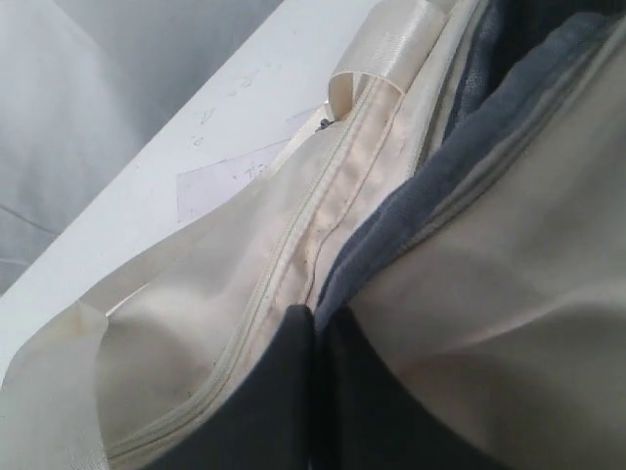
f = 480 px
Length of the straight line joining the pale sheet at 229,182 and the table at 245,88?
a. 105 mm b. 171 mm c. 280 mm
a.
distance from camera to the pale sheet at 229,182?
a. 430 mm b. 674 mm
a.
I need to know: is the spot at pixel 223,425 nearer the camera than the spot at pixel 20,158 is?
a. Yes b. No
a.
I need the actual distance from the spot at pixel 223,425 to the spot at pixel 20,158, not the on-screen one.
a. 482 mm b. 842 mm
a.
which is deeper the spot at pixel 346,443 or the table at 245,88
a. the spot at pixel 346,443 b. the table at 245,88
b.
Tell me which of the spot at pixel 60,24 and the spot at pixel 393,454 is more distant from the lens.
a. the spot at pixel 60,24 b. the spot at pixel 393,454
a.
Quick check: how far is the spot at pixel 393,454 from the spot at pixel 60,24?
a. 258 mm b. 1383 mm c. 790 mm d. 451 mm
d.
